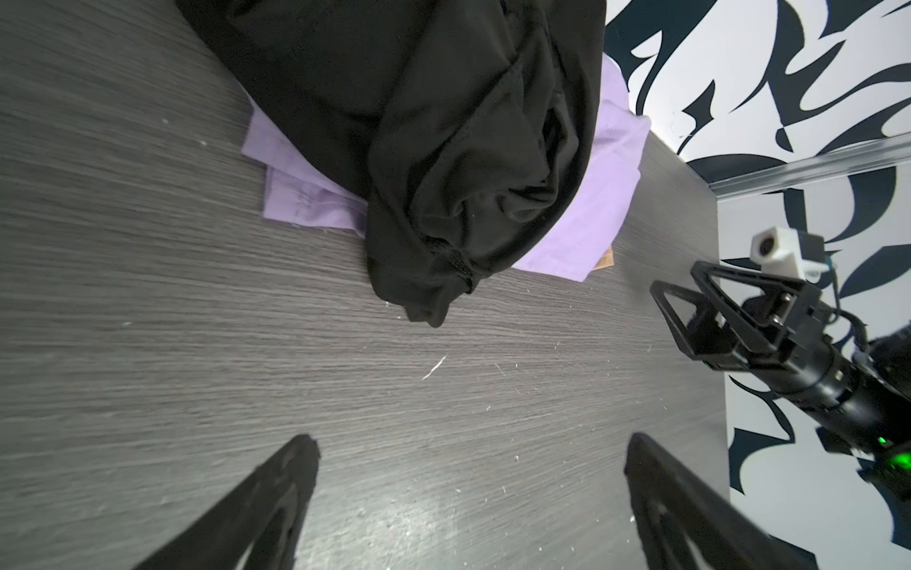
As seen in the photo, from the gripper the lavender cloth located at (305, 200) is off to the left.
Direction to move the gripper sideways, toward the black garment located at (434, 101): left.
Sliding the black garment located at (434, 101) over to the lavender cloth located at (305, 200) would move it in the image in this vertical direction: down.
